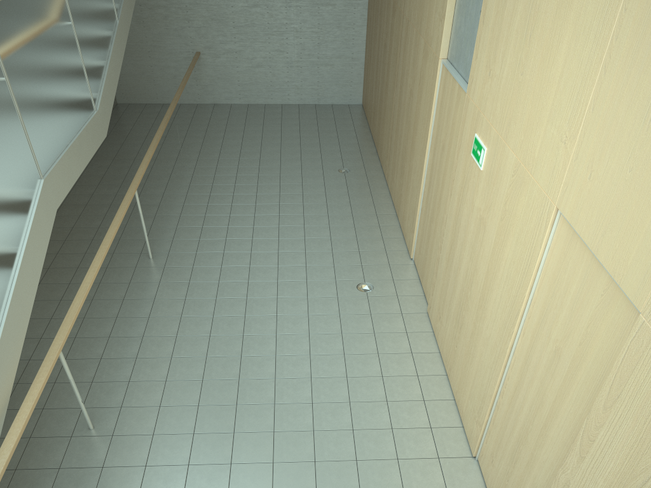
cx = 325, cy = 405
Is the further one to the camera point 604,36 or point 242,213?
point 242,213

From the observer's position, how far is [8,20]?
3.46m

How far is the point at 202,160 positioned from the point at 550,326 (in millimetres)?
7148

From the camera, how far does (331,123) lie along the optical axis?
31.9 feet

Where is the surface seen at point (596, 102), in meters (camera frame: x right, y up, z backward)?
(1.20, 1.35, -2.40)

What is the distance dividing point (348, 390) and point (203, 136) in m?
6.61

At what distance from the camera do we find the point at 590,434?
2.51 metres

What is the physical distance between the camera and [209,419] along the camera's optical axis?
14.7 feet

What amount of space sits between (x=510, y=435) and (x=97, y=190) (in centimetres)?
677

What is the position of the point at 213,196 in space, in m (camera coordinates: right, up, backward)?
(-1.56, 2.90, -7.49)

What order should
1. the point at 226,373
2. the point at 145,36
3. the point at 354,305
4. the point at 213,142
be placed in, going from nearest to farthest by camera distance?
the point at 226,373, the point at 354,305, the point at 213,142, the point at 145,36

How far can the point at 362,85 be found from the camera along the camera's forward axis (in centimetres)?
1030

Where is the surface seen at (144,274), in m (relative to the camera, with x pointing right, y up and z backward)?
(-2.02, 1.47, -6.05)

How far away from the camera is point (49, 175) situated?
396 centimetres

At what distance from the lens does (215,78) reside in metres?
10.1

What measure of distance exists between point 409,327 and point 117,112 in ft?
26.1

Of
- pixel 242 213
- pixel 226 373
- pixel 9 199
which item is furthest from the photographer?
pixel 242 213

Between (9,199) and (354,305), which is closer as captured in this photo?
(9,199)

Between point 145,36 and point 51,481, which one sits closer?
point 51,481

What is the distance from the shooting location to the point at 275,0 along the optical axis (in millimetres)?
9315

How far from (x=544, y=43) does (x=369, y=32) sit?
7953 mm

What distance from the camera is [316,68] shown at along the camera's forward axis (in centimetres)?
1007

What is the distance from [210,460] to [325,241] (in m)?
3.60
